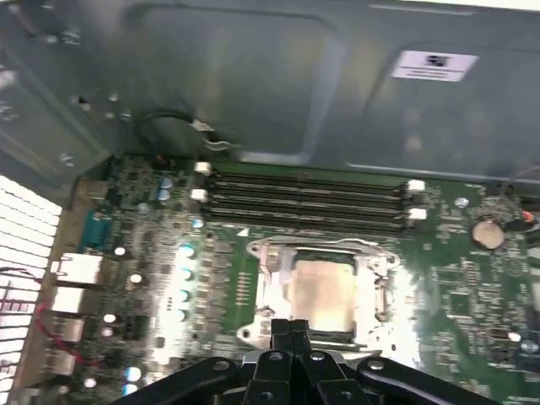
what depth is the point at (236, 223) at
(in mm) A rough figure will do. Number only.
236

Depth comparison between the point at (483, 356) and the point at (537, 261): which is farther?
point at (537, 261)

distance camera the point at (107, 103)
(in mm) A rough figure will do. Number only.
184

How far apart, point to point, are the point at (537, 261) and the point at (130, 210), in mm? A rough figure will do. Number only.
299

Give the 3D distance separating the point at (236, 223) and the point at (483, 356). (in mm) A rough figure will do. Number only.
181

